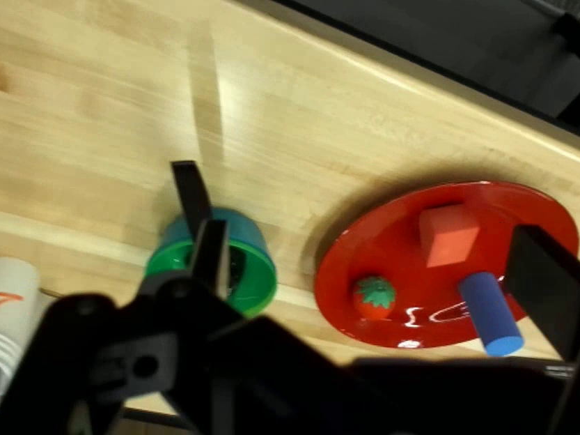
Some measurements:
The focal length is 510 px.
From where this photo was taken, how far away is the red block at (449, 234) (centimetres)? Around 43.6 cm.
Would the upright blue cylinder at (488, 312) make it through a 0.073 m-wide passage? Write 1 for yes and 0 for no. 1
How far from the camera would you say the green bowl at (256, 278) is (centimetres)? 47.7 cm from the camera.
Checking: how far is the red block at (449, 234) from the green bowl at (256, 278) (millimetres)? 177 mm or so.
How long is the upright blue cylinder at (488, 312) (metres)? Maybe 0.084 m.
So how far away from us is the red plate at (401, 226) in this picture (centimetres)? Around 48.3 cm.
